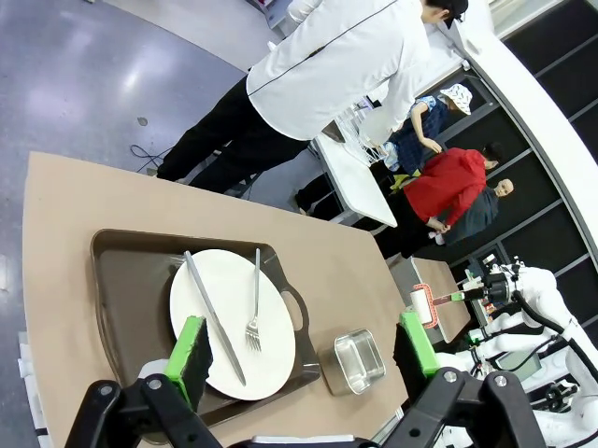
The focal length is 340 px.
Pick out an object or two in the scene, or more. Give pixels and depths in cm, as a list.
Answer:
- tray [130,279]: 42.9 cm

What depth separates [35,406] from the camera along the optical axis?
0.699 m

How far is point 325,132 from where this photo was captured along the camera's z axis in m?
1.522

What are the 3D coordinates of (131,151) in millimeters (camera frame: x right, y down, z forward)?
(-889, -413, 1630)

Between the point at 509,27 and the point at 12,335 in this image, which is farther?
the point at 509,27

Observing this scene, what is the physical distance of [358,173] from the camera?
1631mm

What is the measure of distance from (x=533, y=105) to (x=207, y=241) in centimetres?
485.1

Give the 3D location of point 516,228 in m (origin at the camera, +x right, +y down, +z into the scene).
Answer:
(2.847, -0.013, 3.808)

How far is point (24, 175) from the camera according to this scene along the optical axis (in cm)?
107.6

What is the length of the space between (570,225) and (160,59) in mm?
4854

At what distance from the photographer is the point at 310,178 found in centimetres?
343.6

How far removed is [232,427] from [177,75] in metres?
2.594

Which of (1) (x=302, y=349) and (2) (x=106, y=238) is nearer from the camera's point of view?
(2) (x=106, y=238)

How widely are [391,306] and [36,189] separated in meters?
1.047

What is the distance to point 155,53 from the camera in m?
2.258

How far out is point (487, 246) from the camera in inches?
158.47

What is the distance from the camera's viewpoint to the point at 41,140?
47.22 inches

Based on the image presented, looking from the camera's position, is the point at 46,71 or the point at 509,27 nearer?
the point at 46,71
